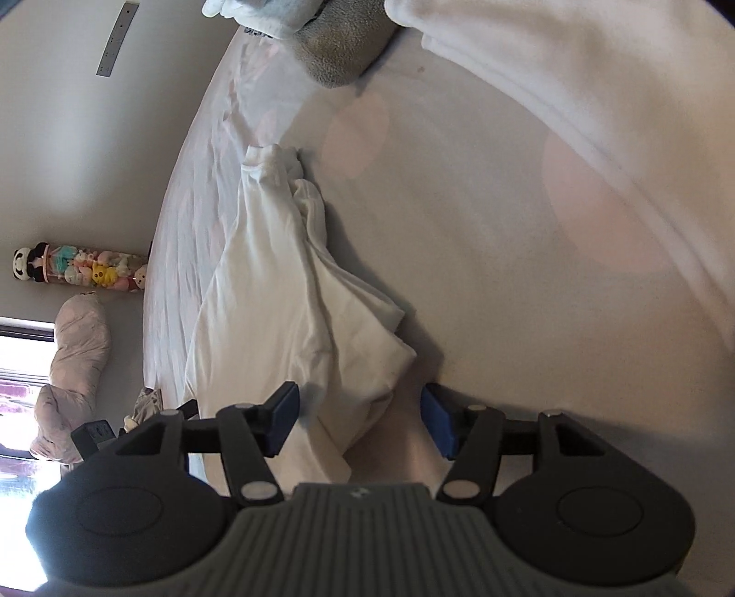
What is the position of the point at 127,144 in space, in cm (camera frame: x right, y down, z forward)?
(-130.0, -91.8, 143.6)

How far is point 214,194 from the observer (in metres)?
0.430

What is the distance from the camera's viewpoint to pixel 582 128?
0.088 meters

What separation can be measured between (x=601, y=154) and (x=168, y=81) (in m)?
1.950

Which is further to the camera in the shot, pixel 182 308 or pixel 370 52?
pixel 182 308

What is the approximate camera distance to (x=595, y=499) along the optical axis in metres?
0.046

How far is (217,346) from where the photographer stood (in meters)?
0.249

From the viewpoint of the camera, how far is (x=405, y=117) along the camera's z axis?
0.159 meters

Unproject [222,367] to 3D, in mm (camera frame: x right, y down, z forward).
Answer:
(-103, 42, 240)

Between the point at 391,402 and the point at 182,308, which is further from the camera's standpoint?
the point at 182,308

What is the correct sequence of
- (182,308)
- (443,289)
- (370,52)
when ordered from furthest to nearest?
(182,308), (370,52), (443,289)

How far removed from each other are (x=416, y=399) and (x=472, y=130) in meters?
0.115

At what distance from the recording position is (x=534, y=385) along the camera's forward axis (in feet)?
0.328

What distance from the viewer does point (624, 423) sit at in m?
0.075

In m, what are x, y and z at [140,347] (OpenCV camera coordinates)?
(-1.373, 0.232, 1.829)

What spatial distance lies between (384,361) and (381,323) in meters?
0.015

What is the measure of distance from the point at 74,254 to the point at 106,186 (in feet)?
1.675

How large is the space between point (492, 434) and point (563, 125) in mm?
104

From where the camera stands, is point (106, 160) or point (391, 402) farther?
point (106, 160)

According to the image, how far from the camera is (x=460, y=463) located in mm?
65

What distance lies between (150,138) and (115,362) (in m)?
1.301

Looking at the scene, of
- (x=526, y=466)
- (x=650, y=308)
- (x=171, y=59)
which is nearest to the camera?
(x=650, y=308)

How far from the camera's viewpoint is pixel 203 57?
1258 mm
